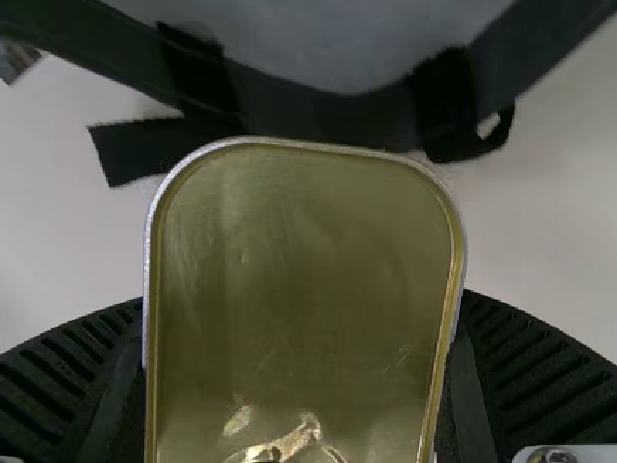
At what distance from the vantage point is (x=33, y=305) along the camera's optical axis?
256 millimetres

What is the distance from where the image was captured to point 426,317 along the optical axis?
100 millimetres

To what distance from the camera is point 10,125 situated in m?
0.26

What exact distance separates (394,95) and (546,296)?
0.12 m

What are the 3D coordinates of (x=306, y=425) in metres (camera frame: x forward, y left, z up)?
(0.100, 0.000, -0.036)

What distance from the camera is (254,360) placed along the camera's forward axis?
100 mm

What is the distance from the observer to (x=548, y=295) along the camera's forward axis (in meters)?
0.25

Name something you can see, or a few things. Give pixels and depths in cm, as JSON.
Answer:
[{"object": "tin", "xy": [299, 272], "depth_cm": 9.9}]

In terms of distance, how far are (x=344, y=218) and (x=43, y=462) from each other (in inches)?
2.31

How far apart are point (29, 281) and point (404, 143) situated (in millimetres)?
179

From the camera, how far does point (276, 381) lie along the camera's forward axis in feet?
0.33

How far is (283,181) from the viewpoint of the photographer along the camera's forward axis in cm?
9.8

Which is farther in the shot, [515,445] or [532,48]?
[532,48]

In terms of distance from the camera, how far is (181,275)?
0.10 m

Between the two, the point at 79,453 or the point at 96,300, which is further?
the point at 96,300

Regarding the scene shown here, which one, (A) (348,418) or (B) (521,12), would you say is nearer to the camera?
(A) (348,418)

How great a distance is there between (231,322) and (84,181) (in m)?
0.18

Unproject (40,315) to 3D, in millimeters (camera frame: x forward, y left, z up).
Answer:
(255, 121, -38)
